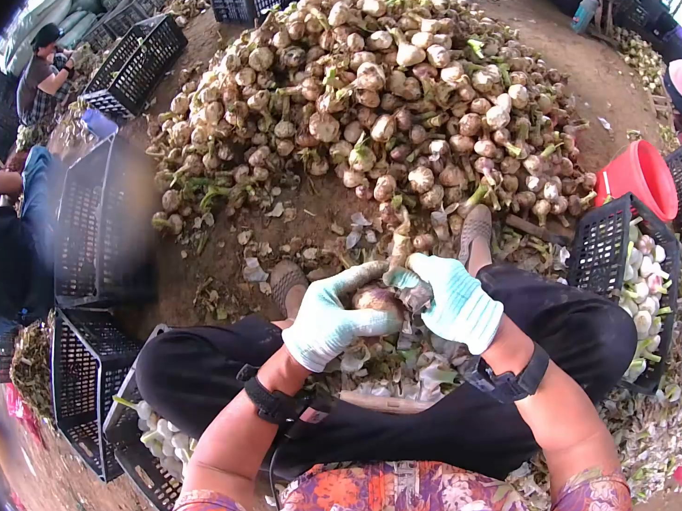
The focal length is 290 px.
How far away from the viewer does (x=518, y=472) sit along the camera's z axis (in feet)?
1.399

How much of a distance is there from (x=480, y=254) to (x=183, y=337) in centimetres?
56.2

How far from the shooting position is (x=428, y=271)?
253 millimetres

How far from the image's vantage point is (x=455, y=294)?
0.759 ft

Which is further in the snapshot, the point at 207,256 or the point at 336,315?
the point at 207,256

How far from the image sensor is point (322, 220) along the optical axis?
2.192 feet

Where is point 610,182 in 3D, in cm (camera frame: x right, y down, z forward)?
(76.5, -22.9, 53.1)

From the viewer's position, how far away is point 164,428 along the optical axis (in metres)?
0.448

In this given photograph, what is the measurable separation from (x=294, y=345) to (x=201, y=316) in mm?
528

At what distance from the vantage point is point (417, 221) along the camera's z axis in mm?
645

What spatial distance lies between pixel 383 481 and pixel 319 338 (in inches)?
6.51

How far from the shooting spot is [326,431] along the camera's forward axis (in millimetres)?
329

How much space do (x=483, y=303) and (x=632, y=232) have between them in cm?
63.1

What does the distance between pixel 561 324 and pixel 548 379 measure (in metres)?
0.173

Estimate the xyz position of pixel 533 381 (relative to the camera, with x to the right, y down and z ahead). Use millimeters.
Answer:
(170, 112, 195)

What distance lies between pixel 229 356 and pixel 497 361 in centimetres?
31.7

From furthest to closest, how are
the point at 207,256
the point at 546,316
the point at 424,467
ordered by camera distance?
the point at 207,256 → the point at 546,316 → the point at 424,467

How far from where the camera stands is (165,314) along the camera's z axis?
0.673m

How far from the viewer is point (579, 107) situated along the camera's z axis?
70.9cm

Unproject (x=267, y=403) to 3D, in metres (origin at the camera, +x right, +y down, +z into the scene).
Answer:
(-0.074, 0.141, 0.244)

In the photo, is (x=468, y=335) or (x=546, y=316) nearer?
(x=468, y=335)

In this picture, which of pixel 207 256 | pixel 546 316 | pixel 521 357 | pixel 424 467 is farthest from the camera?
pixel 207 256

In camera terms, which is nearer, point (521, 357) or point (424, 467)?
point (521, 357)
